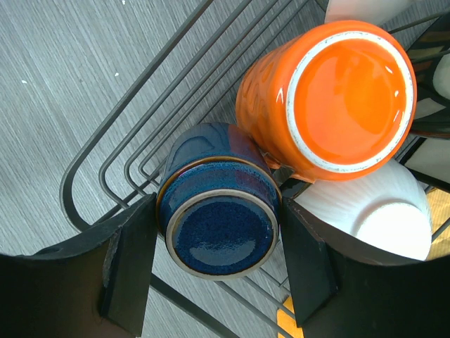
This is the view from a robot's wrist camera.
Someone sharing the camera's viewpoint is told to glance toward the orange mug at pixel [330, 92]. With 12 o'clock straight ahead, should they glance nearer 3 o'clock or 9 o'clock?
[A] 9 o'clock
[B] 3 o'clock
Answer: B
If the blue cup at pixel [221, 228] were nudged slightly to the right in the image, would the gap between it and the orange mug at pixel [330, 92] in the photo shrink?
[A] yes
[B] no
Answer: A
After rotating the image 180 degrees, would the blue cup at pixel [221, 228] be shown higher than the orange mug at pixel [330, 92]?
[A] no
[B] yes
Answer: B
